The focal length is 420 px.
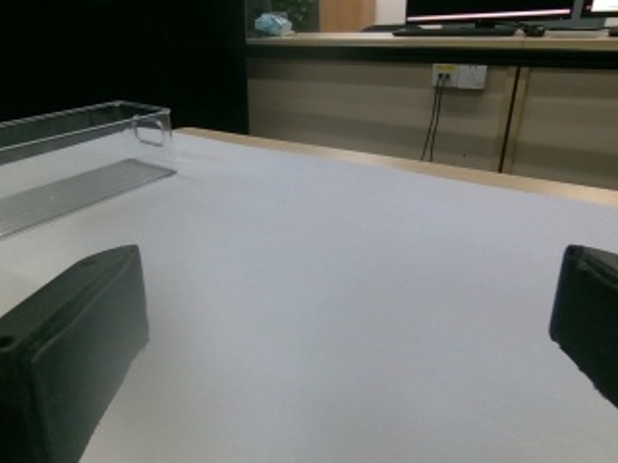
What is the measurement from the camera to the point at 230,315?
0.26m

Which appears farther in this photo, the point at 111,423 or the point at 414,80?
the point at 414,80

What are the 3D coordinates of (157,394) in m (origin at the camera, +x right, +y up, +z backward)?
(-0.074, -0.079, -0.204)

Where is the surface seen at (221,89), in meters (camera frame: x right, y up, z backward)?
(-0.311, 0.502, -1.482)

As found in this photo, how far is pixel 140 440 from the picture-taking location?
0.595ft

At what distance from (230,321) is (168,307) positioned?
4.4 centimetres

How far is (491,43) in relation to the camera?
1037mm

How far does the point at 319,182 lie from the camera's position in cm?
45.2

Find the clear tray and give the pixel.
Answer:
[26,182]

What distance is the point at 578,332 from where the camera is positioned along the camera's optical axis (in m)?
0.08

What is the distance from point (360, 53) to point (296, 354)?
46.66 inches

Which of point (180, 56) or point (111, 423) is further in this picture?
point (180, 56)

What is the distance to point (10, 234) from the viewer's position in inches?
14.15

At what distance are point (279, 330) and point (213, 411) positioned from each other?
0.202 ft

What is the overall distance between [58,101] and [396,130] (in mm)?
1108

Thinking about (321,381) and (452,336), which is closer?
(321,381)

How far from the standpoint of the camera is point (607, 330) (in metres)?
0.08

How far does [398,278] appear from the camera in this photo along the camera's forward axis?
28.4 centimetres
